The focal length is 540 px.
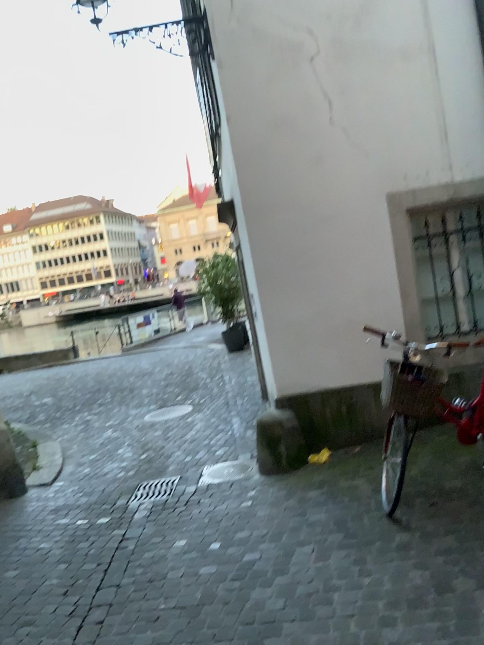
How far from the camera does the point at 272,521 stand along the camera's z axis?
350 cm

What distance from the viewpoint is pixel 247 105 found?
4531 mm

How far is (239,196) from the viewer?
460cm

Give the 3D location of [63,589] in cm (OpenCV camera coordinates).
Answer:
(-104, 161, 315)

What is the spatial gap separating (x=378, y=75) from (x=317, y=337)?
7.36 ft

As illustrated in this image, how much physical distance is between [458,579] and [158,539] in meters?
1.97

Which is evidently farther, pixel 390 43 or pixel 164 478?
pixel 164 478

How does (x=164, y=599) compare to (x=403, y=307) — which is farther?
(x=403, y=307)

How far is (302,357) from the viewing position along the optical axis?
4.75 metres

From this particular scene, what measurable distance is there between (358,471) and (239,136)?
2892mm

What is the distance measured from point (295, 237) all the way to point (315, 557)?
103 inches

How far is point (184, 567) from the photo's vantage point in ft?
10.3

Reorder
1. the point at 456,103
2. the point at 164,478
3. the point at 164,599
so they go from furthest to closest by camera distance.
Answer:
the point at 164,478 → the point at 456,103 → the point at 164,599

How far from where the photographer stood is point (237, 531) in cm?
346

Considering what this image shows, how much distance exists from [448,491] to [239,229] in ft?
8.60

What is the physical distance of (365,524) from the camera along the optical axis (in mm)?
3164

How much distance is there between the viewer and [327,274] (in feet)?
15.2

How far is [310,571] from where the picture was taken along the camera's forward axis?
2.76 meters

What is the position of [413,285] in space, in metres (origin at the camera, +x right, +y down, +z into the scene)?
(1.51, -0.27, 4.69)

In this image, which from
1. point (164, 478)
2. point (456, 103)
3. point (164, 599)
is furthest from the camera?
point (164, 478)

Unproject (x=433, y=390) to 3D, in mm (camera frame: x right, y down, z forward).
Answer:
(1086, 423, 3029)

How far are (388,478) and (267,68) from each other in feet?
11.1
